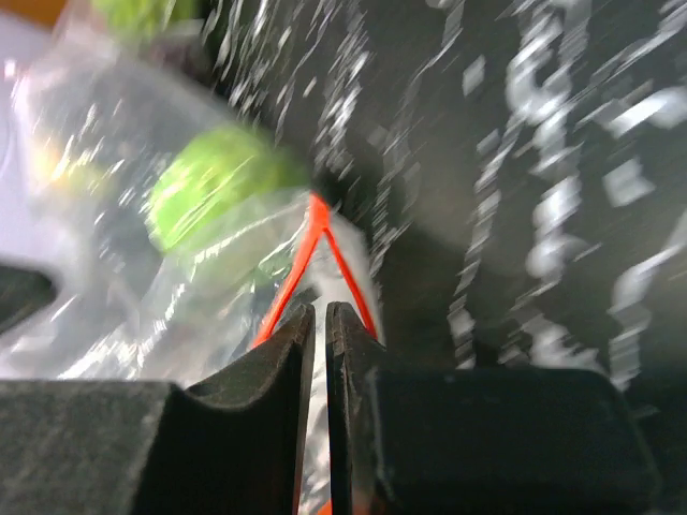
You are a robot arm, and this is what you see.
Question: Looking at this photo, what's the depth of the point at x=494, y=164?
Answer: 149 mm.

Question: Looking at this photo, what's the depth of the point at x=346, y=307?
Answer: 134 mm.

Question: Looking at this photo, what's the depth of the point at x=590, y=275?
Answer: 124 mm.

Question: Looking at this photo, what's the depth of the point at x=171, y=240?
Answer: 178 mm.

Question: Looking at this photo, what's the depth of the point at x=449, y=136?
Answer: 163 mm.

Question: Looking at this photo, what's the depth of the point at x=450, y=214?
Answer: 160 mm.

